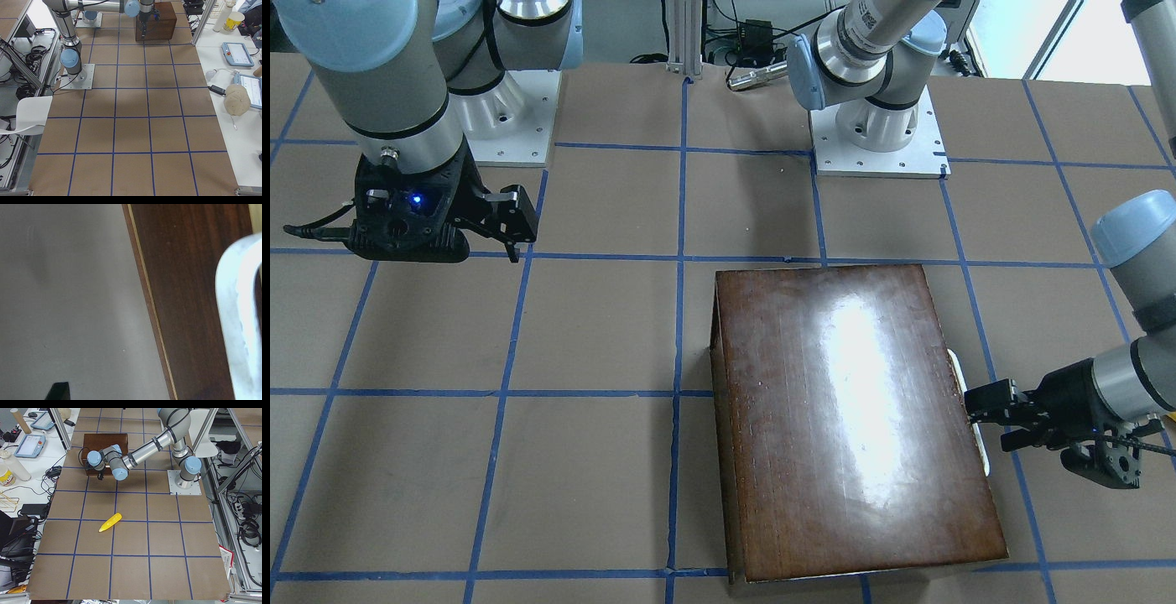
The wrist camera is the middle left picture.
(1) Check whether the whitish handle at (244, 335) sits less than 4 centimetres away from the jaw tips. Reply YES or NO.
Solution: NO
